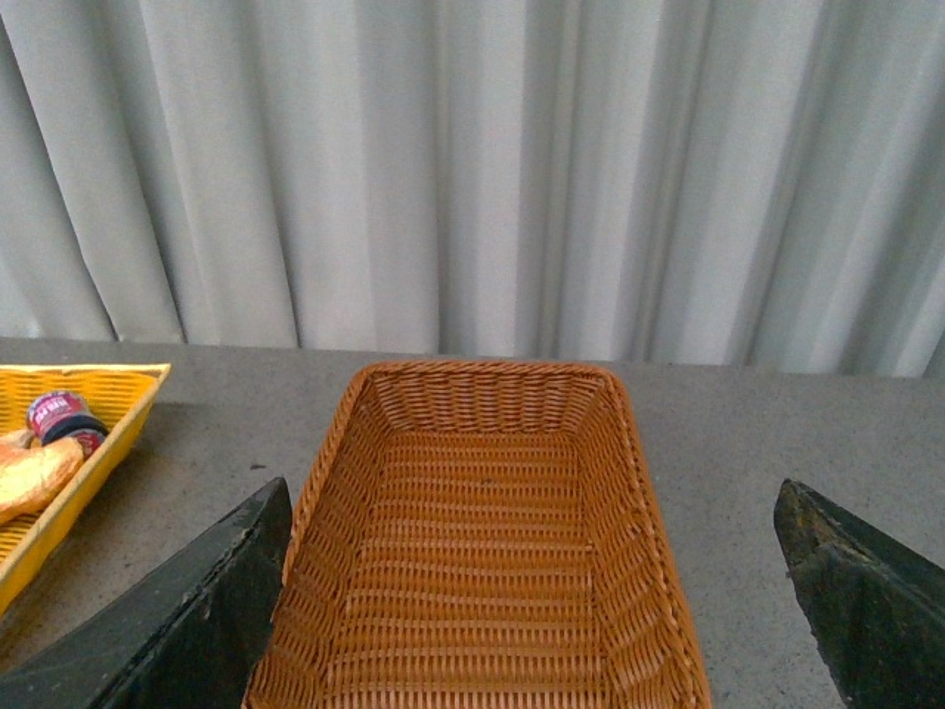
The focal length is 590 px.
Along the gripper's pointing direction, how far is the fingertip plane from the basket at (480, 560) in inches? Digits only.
9

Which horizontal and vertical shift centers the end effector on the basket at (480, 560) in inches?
left by 0, down by 10

